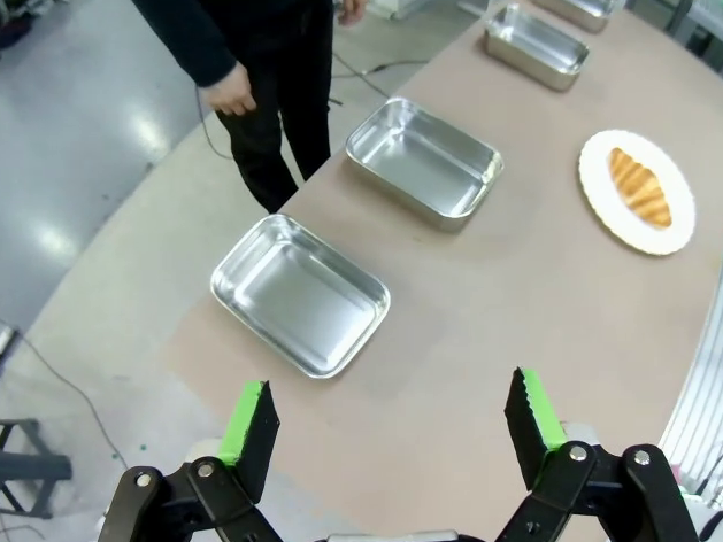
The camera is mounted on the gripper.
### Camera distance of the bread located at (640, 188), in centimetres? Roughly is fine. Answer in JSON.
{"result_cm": 51}

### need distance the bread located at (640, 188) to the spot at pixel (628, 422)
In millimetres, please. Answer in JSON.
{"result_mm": 330}

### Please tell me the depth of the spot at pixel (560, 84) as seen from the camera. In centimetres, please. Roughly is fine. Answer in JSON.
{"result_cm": 60}

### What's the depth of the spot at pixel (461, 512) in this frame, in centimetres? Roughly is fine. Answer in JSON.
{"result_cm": 40}

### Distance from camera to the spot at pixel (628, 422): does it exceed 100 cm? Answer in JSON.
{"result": false}

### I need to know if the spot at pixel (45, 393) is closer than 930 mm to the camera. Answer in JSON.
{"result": false}

